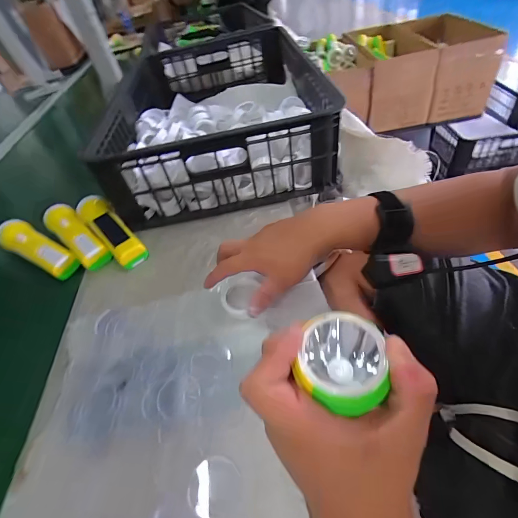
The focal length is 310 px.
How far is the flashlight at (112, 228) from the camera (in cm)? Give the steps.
Endpoints: (83, 198), (140, 264)
Physical size: about 13.9 cm
Size in the image = sqrt((140 - 83)^2 + (264 - 198)^2) = 87 px
Distance from the camera = focal length * physical size / size in the image = 310 * 13.9 / 87 = 49.5 cm
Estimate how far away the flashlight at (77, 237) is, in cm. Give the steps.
Endpoints: (49, 207), (104, 265)
Physical size: about 13.0 cm
Size in the image = sqrt((104 - 49)^2 + (265 - 207)^2) = 80 px
Distance from the camera = focal length * physical size / size in the image = 310 * 13.0 / 80 = 50.4 cm
